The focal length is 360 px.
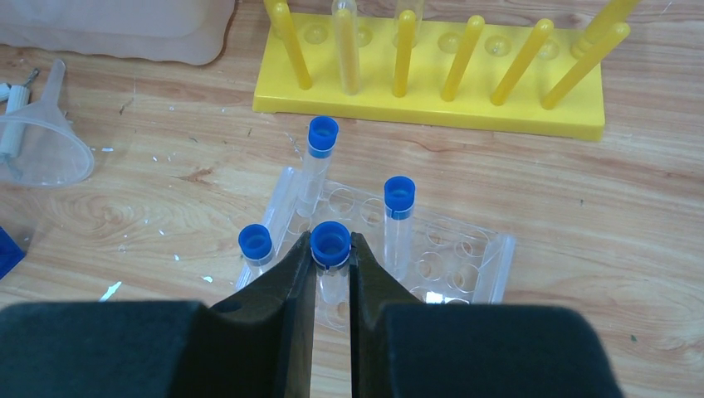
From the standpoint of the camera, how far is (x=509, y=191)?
0.228m

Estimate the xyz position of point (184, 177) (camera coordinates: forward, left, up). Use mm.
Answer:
(246, 114, 13)

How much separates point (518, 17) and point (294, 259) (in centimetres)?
25.9

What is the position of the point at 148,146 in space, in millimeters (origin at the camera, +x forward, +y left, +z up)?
(255, 144, 36)

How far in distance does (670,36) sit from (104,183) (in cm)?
41.4

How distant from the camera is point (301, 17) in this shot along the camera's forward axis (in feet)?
0.853

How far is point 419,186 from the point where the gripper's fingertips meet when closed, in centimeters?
10.3

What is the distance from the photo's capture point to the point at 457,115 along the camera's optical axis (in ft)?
0.763

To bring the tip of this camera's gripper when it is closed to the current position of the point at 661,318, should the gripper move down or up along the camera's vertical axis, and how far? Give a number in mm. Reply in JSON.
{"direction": "down", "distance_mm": 50}

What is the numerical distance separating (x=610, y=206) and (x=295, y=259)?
212 mm

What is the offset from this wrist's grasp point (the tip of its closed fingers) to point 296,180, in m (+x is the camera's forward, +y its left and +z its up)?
(0.090, 0.029, 0.030)

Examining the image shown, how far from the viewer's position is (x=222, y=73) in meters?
0.268

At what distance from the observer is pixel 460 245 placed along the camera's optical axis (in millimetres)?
220

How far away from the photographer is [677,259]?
0.210m

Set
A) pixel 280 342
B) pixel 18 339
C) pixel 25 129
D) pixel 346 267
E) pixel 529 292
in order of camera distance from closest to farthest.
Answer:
pixel 18 339 → pixel 280 342 → pixel 346 267 → pixel 529 292 → pixel 25 129

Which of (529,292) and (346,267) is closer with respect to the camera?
(346,267)

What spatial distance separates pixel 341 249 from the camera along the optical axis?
115mm

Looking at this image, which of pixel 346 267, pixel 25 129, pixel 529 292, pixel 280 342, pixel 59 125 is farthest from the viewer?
pixel 25 129

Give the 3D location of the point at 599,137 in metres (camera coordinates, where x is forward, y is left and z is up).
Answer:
(0.229, -0.163, 0.039)

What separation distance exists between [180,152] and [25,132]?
0.123 meters

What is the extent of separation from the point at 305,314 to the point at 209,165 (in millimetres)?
180

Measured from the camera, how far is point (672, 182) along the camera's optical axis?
223 millimetres

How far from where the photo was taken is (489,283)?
0.212 meters

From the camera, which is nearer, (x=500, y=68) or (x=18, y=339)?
(x=18, y=339)

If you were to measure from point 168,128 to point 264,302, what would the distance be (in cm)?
22.3

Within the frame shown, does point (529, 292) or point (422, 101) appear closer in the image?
point (529, 292)

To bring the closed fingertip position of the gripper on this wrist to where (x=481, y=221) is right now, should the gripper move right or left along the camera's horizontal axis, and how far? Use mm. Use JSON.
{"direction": "right", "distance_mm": 90}
